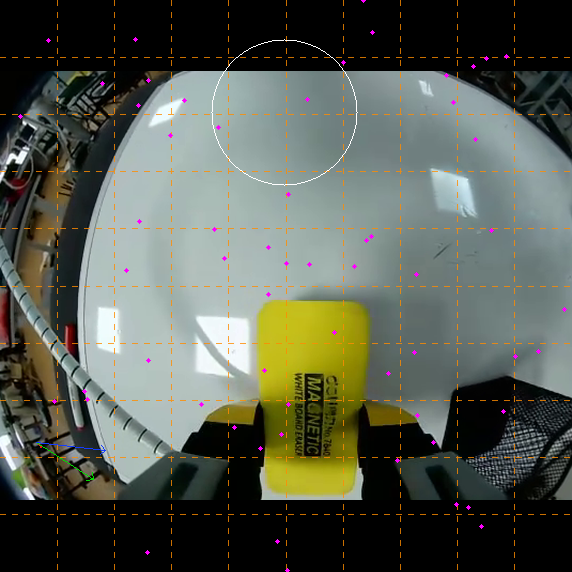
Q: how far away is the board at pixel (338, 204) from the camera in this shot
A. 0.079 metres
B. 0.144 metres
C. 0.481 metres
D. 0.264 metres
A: B
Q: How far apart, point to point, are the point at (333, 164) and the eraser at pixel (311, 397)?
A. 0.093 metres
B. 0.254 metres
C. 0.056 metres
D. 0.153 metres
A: D
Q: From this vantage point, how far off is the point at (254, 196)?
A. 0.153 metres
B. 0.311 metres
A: A
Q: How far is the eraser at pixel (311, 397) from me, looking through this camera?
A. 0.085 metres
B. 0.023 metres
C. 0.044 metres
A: A
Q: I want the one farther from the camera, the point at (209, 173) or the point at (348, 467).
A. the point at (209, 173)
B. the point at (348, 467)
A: A
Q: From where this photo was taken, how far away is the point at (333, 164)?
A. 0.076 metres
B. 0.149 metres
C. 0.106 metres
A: B
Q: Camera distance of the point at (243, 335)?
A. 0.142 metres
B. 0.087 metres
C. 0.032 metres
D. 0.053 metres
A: A
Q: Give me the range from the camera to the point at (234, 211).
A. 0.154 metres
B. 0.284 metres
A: A
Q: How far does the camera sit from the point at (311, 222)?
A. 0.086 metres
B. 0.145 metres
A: B
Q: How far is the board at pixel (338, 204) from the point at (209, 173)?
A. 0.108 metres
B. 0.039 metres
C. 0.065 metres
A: A
